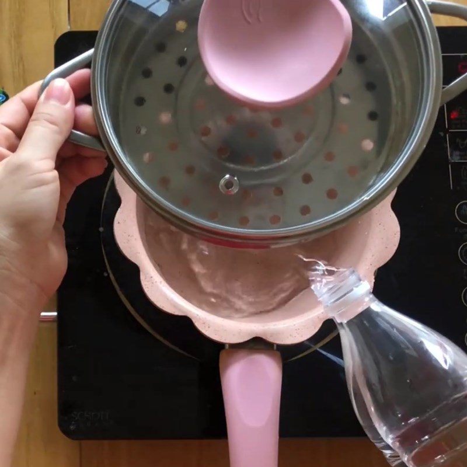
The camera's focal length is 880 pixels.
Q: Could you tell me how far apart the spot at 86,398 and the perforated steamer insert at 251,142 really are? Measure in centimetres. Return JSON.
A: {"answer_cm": 22.2}
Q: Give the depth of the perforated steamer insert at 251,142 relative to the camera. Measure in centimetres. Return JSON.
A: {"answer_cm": 51.3}
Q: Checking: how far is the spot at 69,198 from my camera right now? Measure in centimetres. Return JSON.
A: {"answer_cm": 62.5}
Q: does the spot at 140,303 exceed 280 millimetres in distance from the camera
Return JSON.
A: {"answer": true}
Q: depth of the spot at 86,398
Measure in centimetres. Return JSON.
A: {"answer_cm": 60.8}
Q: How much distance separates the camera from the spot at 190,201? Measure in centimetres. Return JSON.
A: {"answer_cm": 50.9}
